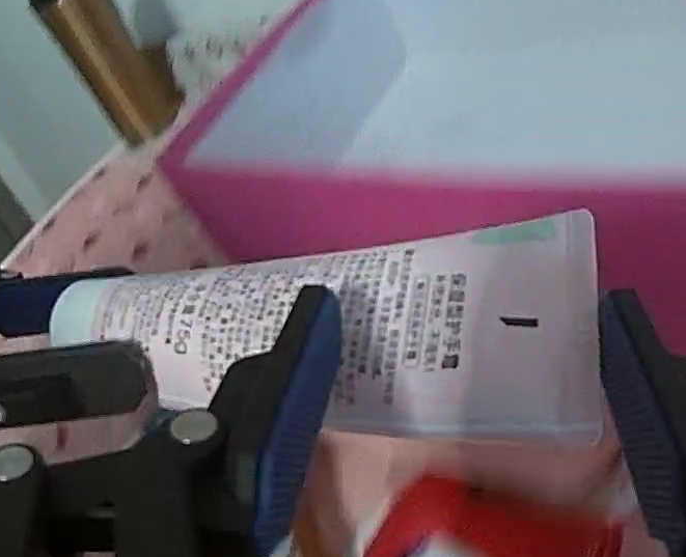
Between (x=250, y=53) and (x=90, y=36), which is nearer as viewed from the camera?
(x=250, y=53)

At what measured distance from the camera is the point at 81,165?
1.222m

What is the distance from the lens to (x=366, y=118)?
0.464 metres

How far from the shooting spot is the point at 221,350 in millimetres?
149

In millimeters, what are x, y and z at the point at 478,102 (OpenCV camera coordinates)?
(92, -120, 418)

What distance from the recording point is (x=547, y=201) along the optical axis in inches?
7.58

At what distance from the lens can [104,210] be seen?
0.568 m

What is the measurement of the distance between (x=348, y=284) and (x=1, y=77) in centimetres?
129.9

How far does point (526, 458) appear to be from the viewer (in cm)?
23.0

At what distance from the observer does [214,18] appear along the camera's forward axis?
645 mm

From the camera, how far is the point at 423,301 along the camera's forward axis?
0.126 m

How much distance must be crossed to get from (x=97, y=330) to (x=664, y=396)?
0.147 meters

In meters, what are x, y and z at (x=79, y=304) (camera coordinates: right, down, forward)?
(-0.080, 0.011, 0.182)

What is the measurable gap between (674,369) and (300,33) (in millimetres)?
370

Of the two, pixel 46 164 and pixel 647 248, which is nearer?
pixel 647 248

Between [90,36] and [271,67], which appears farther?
[90,36]

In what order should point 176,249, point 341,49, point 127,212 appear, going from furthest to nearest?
point 127,212
point 176,249
point 341,49

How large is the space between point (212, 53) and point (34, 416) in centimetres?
55.8

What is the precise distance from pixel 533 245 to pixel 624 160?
0.235 m

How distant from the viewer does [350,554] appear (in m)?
0.250

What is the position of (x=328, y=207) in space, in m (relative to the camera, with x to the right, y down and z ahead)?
(-0.006, -0.029, 0.263)

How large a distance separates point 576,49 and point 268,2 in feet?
1.050

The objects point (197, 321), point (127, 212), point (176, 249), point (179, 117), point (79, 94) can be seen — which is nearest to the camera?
point (197, 321)
